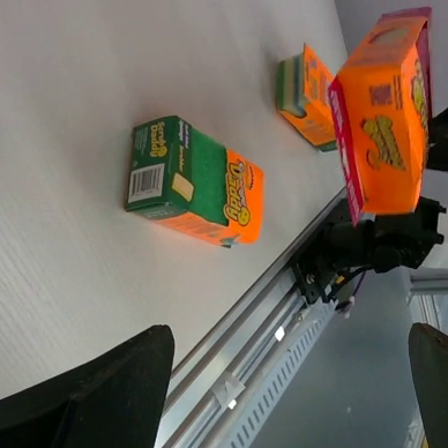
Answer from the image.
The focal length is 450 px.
Operator: How far apart sideways are the gripper tips and the orange pack located at [379, 91], and in what direction in inches?
Robot: 2.1 in to the right
Operator: How far ahead, along the approach direction, is the orange pack located at [379, 91] from the gripper fingers in inches?
Robot: 6.9 in
